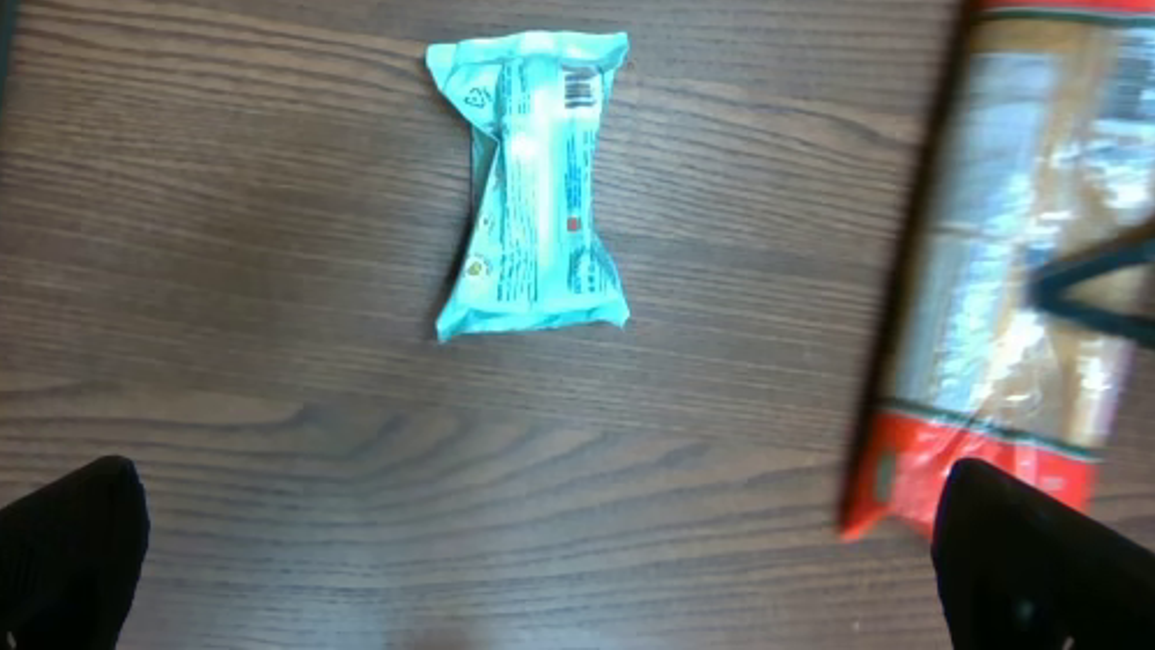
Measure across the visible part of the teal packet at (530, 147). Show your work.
Physical span ≈ 12.4 cm
Endpoints: (527, 33), (537, 329)
Span in the image = √((537 − 527)² + (329 − 33)²) = 296 px
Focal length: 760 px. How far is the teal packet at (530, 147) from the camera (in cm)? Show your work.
Distance = focal length × physical span ÷ span in the image = 760 × 12.4 ÷ 296 = 31.8 cm
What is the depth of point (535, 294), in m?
0.304
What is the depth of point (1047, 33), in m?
0.325
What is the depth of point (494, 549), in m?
0.338
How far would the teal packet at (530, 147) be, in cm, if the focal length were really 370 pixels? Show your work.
Distance = focal length × physical span ÷ span in the image = 370 × 12.4 ÷ 296 = 15.5 cm
